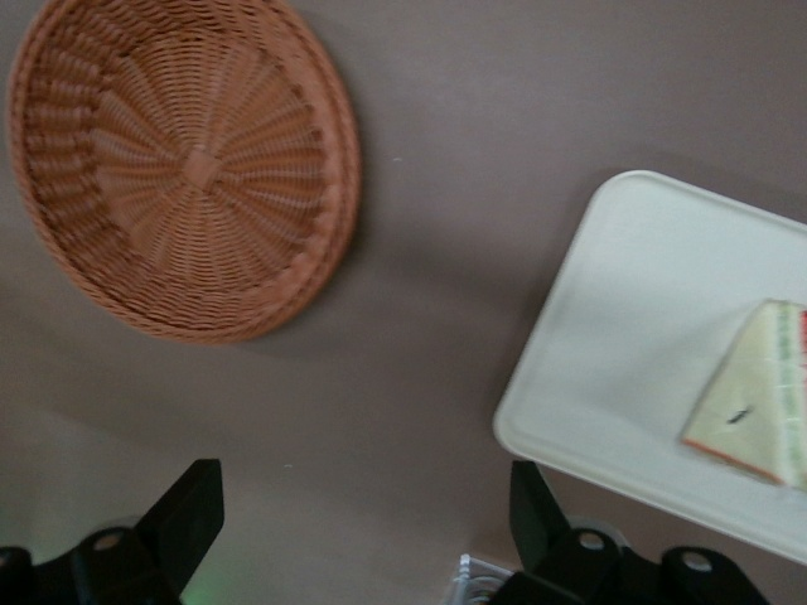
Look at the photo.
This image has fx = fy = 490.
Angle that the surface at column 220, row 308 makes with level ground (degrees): 55°
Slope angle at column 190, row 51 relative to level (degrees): 3°
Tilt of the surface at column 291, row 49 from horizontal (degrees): 55°
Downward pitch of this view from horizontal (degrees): 71°
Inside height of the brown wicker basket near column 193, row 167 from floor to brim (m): 0.04 m
